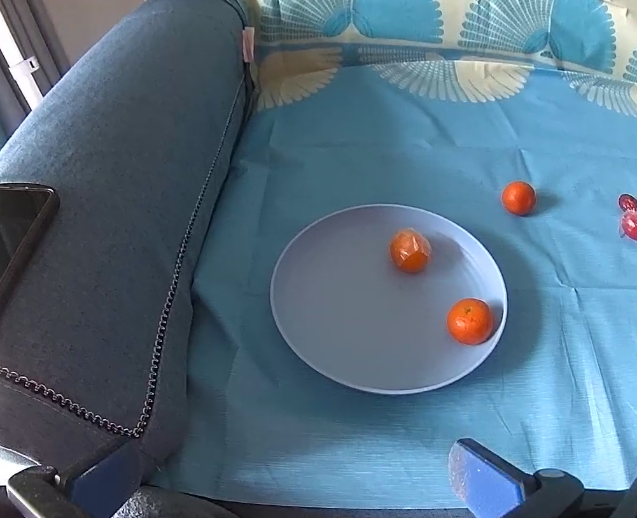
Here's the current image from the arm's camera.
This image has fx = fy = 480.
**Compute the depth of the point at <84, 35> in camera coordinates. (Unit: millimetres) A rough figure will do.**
884 millimeters.

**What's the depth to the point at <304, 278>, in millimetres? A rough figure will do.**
Depth: 414 millimeters.

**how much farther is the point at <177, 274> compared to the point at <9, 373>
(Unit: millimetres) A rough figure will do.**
The point at <177, 274> sits 171 millimeters further back.

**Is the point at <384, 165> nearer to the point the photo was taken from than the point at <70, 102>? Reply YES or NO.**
NO

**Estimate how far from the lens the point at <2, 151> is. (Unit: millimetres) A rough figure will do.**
It's about 356 millimeters away.

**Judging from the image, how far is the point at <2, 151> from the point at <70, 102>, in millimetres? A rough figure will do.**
They're about 79 millimeters apart.

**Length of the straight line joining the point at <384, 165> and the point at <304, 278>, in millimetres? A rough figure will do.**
They're about 197 millimeters apart.

